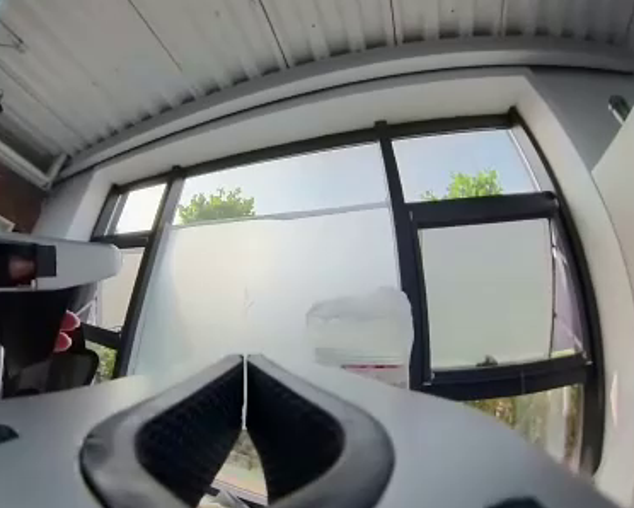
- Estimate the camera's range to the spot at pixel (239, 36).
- ~118.7 cm
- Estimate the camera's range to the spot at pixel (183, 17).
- ~100.0 cm
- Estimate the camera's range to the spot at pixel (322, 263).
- ~137.7 cm
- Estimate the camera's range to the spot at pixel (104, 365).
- ~137.9 cm
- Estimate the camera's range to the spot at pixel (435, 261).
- ~128.4 cm
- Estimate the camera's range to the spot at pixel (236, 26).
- ~112.3 cm
